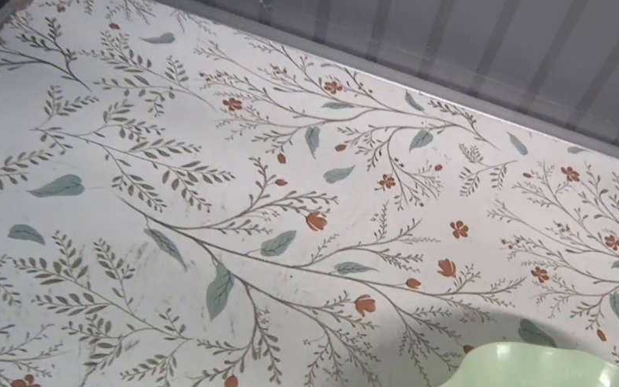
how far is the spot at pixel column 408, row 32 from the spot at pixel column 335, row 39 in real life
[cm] 7.7 centimeters
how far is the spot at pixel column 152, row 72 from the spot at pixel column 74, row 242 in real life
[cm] 16.3 centimeters
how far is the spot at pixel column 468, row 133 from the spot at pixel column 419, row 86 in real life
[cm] 7.0 centimeters
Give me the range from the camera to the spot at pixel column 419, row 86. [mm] 524 millimeters
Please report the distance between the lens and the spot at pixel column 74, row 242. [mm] 373 millimeters
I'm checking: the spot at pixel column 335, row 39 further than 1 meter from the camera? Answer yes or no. no
